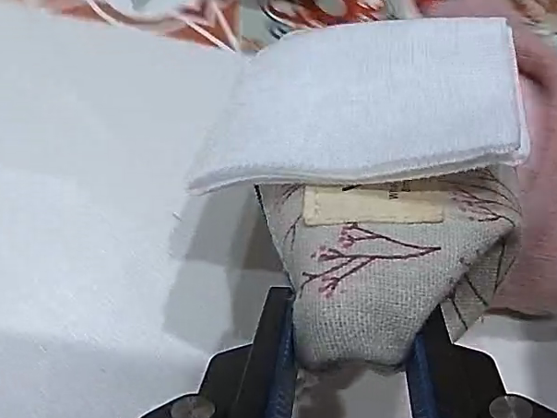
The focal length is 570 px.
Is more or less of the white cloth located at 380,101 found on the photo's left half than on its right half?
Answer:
Less
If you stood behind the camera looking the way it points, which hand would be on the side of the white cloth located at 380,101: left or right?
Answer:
Right
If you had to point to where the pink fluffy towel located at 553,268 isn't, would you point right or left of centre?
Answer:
Left
